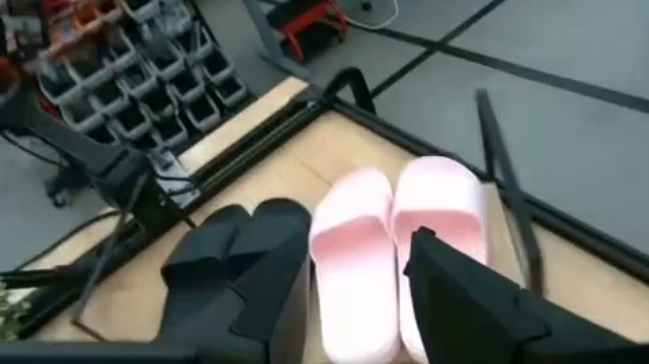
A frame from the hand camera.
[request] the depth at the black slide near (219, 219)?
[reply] ~0.59 m.
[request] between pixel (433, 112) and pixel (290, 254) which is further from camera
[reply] Pixel (433, 112).
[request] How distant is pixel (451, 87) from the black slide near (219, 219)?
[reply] ~1.76 m.
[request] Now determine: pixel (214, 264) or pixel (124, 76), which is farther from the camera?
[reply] Pixel (124, 76).
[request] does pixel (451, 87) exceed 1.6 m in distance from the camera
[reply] Yes.
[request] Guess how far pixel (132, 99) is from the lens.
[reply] ~2.10 m.
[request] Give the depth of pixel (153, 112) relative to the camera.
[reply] ~2.19 m.
